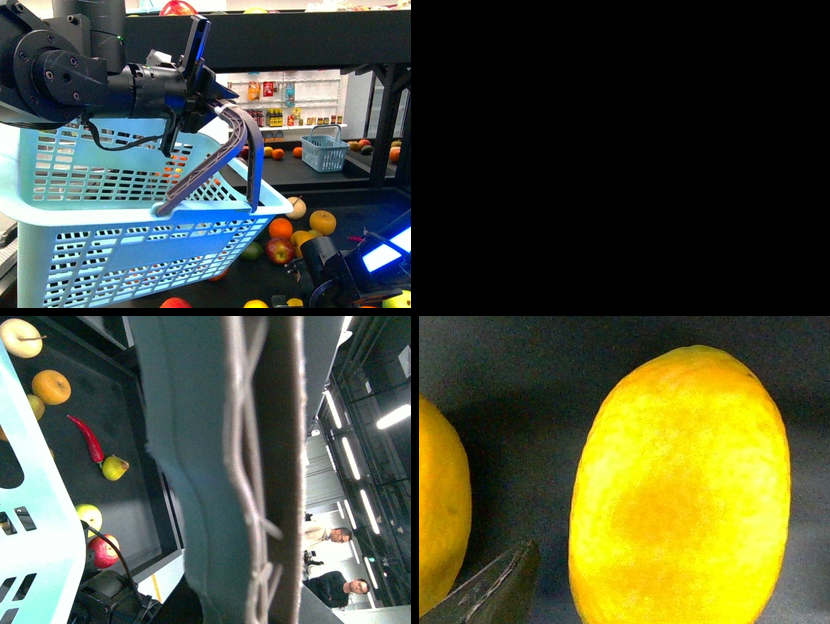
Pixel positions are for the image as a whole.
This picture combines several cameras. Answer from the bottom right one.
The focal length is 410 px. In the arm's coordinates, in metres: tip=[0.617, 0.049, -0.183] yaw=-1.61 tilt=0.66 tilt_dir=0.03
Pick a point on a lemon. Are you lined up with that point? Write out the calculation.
Lemon: pixel (680, 508)
Where the gripper would land if lowered vertically: (701, 554)
Error right in the picture ≈ -0.005 m
Error up in the picture ≈ 0.011 m
Picture right, in the arm's axes = (cos(yaw), sin(yaw)) = (cos(-1.61), sin(-1.61)) = (-0.039, -0.999)
Picture up, in the arm's axes = (-sin(yaw), cos(yaw)) = (0.999, -0.039)
Move = error right · picture right + error up · picture up = -0.005 · (-0.039, -0.999) + 0.011 · (0.999, -0.039) = (0.011, 0.005) m
Target = tip + move = (0.617, 0.049) + (0.011, 0.005) = (0.628, 0.054) m
Distance to move = √(0.011² + 0.005²) = 0.012 m
Lined up (within 0.02 m)? 0.012 < 0.02, so yes
